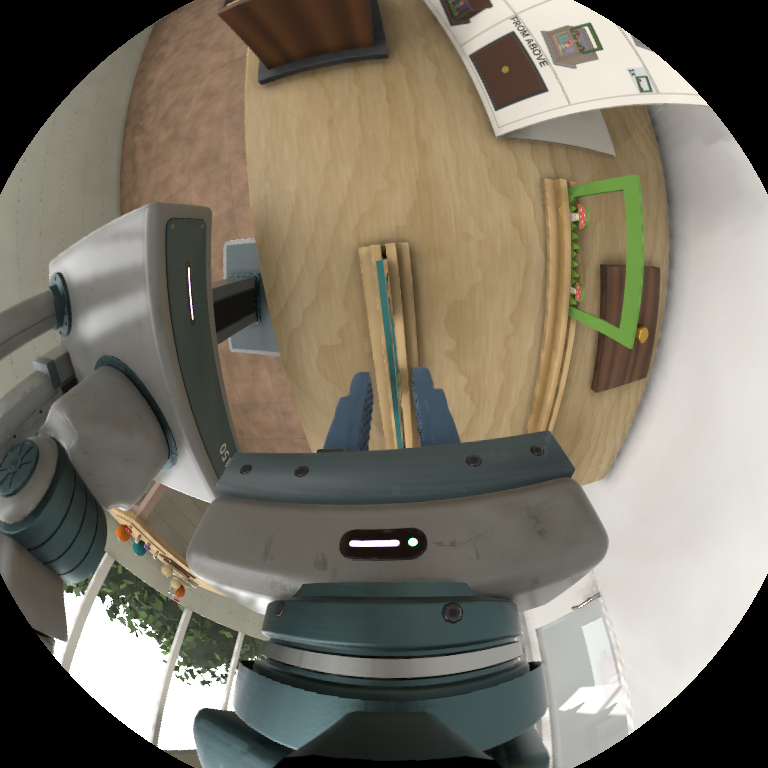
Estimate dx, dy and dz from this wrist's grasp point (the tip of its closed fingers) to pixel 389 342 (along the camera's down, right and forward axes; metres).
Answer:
(-0.025, -0.002, -0.006)

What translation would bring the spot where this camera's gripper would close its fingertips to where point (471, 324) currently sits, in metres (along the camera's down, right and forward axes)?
(-0.066, 0.093, 0.109)

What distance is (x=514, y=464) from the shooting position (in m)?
0.064

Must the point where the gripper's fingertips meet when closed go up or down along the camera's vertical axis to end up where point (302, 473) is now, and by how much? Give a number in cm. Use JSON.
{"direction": "down", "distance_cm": 2.7}

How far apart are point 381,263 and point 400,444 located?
5.18 inches

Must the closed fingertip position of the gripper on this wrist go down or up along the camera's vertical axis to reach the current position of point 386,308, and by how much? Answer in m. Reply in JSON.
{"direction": "up", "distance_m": 0.044}

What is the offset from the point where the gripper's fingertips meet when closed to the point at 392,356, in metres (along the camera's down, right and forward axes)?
(-0.017, 0.000, -0.001)

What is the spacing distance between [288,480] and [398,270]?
0.746ft

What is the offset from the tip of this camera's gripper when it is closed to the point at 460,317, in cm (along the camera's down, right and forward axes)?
(-7.3, 7.9, 10.6)

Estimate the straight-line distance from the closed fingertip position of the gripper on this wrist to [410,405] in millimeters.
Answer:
157

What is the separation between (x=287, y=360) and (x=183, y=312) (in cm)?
14.2

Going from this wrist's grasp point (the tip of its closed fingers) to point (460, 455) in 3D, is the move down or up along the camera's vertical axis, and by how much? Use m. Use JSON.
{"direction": "down", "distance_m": 0.021}

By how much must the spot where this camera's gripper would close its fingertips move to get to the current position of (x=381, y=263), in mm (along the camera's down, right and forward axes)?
(-68, -7, -28)

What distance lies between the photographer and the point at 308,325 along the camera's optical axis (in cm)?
27.9

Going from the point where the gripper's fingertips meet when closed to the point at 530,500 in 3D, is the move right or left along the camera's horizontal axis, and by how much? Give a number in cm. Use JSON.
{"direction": "right", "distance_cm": 3.0}

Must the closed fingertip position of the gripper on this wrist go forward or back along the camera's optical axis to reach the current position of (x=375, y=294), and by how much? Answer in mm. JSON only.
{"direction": "forward", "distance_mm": 90}

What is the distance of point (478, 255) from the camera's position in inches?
9.28

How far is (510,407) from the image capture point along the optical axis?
32.3 cm

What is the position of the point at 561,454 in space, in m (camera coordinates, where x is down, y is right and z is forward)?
(0.021, 0.053, 0.063)

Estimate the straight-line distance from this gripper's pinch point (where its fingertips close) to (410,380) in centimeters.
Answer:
13.8
